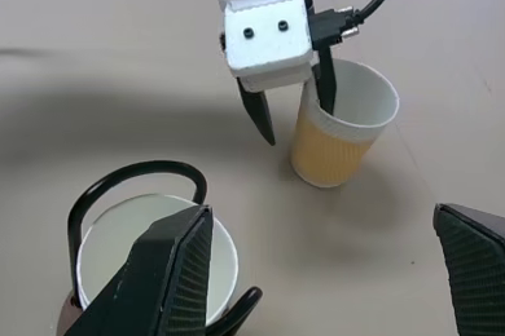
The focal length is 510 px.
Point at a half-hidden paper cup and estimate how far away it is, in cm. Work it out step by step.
Position in the image: (332, 145)
Endpoints: (297, 174), (372, 68)
Size in the image = √((372 − 297)² + (174 − 68)²) = 130 px
True size ≈ 10.0 cm
Distance from the camera = focal length × true size / size in the image = 510 × 10.0 / 130 = 39.2 cm
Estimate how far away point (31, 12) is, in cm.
44.8
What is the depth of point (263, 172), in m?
0.410
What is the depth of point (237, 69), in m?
0.284
